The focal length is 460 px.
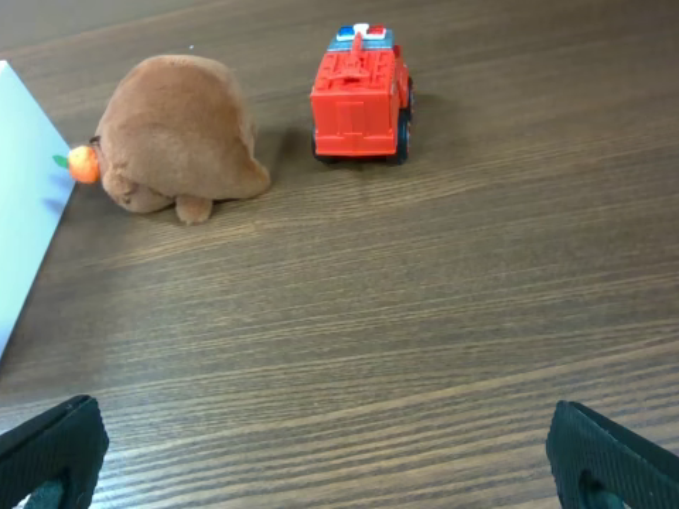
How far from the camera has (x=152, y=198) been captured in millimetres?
299

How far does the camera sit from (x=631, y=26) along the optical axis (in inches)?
15.12

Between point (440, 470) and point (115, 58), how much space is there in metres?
0.491

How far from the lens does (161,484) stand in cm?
20.4

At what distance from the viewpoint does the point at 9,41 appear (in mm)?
522

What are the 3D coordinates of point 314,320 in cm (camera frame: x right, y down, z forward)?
(-1.3, 3.5, 24.8)

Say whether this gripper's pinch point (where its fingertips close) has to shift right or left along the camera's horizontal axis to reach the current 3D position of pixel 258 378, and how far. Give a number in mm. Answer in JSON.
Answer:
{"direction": "left", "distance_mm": 38}

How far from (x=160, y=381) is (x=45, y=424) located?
0.169 metres

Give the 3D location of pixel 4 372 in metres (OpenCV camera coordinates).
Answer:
(-0.188, 0.066, 0.250)

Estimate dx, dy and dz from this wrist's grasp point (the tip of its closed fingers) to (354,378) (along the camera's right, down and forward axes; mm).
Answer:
(10, 26, 130)

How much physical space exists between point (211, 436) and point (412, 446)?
0.093 metres

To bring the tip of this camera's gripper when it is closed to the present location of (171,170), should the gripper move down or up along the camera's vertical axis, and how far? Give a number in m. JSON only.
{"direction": "up", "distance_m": 0.085}

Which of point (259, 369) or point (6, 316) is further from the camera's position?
point (6, 316)

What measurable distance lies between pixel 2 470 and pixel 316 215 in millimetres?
239

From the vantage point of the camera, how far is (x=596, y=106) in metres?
0.326

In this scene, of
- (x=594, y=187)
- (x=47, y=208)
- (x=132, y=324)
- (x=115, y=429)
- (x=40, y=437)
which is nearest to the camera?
(x=40, y=437)

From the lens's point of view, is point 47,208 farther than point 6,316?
Yes

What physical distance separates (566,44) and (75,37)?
0.517 m

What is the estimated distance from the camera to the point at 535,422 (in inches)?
7.99

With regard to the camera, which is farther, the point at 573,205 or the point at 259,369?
the point at 573,205

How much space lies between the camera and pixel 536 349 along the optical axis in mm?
223

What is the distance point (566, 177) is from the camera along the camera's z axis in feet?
0.948

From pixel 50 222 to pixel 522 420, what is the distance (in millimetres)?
319

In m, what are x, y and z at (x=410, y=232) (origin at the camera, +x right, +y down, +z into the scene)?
(0.043, -0.013, 0.277)

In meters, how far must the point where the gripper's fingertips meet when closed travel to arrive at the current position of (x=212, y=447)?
0.141

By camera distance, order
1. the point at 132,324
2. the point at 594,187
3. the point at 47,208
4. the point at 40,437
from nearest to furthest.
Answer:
1. the point at 40,437
2. the point at 132,324
3. the point at 594,187
4. the point at 47,208

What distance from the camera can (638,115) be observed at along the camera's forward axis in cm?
31.6
